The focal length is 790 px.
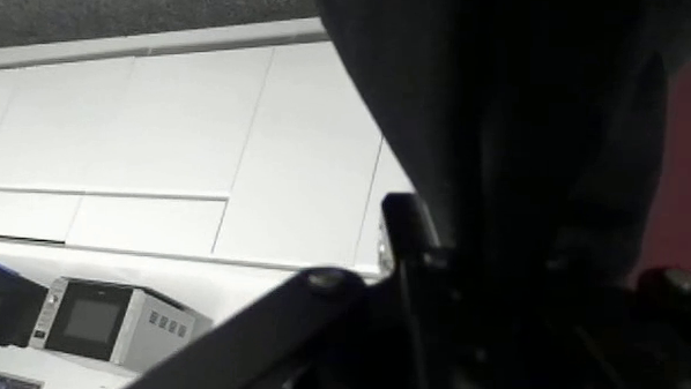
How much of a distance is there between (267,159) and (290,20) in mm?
554

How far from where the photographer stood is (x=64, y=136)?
2.714 meters

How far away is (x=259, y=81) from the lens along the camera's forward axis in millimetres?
2393

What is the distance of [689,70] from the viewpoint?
1791mm

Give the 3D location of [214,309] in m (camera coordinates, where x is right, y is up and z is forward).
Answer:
(-0.432, -0.374, 2.604)

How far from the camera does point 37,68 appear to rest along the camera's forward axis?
296.4 cm

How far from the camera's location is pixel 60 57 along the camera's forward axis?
3030 mm

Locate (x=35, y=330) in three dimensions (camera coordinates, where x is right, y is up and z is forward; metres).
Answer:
(-1.051, -0.458, 2.660)

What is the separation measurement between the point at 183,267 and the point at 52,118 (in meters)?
0.951

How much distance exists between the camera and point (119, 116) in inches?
103.61

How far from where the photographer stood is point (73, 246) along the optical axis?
97.07 inches

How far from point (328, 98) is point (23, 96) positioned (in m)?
1.364

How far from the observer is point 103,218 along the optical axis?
245.6 centimetres

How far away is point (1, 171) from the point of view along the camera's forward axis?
2798mm

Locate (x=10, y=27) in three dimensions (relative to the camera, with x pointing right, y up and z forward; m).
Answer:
(-1.333, 0.667, 3.030)
